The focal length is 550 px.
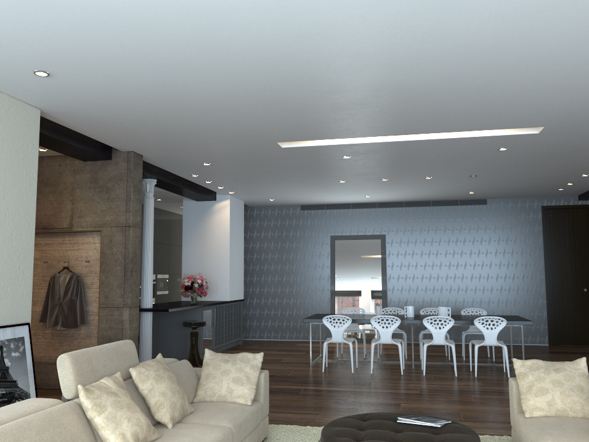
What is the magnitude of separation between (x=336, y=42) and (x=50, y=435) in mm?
2957

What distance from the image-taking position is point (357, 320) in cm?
845

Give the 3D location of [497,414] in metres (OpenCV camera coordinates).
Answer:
(2.04, 1.94, 5.50)

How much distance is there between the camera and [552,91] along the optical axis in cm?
481

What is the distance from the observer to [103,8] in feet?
10.8

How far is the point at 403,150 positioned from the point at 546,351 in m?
5.60

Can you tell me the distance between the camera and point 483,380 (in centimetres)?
730

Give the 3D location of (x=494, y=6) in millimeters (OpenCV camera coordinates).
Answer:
(1204, -1291, 3285)

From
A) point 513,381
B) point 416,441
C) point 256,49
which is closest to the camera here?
point 416,441

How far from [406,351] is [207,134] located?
6123 mm

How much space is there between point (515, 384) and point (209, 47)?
3.37m

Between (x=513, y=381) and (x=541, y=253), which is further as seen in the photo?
(x=541, y=253)

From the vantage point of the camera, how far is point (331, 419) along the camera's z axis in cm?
535

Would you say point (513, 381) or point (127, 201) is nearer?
point (513, 381)

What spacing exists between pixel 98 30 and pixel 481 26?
8.20ft

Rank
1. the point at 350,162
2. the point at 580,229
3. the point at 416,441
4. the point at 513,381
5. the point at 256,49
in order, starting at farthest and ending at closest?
1. the point at 580,229
2. the point at 350,162
3. the point at 513,381
4. the point at 256,49
5. the point at 416,441

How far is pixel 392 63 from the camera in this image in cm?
416

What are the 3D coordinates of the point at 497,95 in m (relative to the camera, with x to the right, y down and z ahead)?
(1.83, -1.13, 4.92)

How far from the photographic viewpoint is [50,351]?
23.1 feet

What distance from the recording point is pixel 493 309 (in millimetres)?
11226

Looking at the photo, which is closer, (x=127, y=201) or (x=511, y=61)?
(x=511, y=61)

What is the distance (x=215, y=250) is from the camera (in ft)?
35.1

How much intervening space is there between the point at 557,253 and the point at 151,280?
26.4 feet
